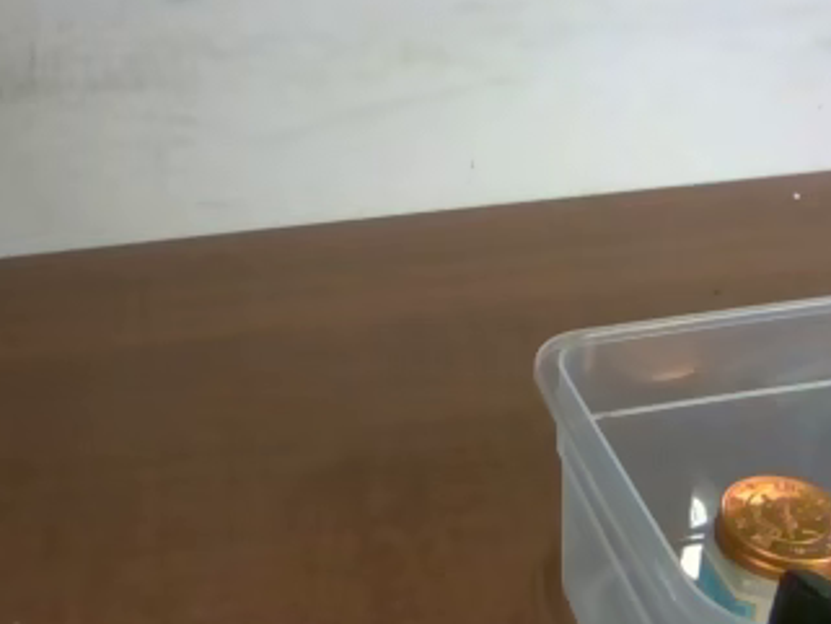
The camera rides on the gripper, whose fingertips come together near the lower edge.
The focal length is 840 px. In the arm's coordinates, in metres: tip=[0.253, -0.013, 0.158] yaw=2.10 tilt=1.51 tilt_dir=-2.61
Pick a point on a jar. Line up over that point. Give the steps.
Jar: at (780, 532)
Going straight down, the gripper lands: below the picture
Offset right in the picture ≈ 0.122 m
Offset up in the picture ≈ 0.127 m
Picture right, in the arm's axes = (cos(yaw), sin(yaw)) = (cos(2.10), sin(2.10)) = (-0.505, 0.863)
Picture up, in the arm's axes = (-sin(yaw), cos(yaw)) = (-0.863, -0.505)
Move = offset right × picture right + offset up × picture up = 0.122 × (-0.505, 0.863) + 0.127 × (-0.863, -0.505) = (-0.171, 0.041) m
New position = tip + move = (0.253, -0.013) + (-0.171, 0.041) = (0.082, 0.028) m
Distance to move = √((-0.171)² + 0.041²) = 0.176 m
Lined up to begin with (within 0.02 m)? 0.176 ≥ 0.02, so no
